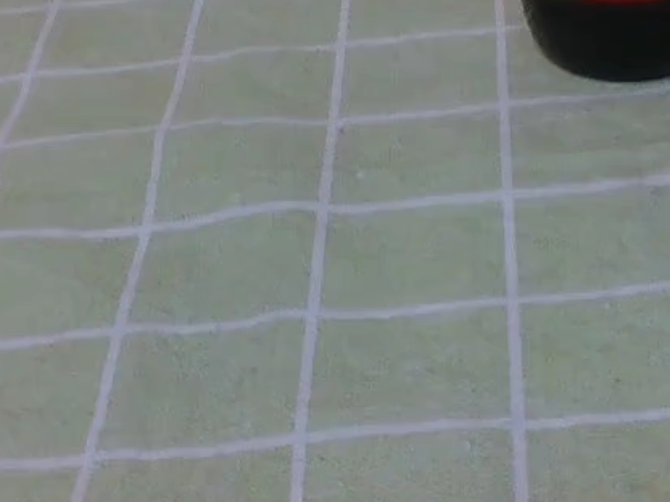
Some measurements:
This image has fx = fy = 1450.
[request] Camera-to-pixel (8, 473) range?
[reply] 32.6 centimeters.
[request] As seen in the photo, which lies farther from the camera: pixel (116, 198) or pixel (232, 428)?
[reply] Pixel (116, 198).
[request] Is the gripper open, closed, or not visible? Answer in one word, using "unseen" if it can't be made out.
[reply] Unseen
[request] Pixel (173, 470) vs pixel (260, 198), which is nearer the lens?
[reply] Pixel (173, 470).
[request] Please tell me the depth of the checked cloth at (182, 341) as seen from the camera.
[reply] 35.1 centimeters.
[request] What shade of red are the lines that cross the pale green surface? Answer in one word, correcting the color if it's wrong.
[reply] White
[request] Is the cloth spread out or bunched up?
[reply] The cloth is spread out.
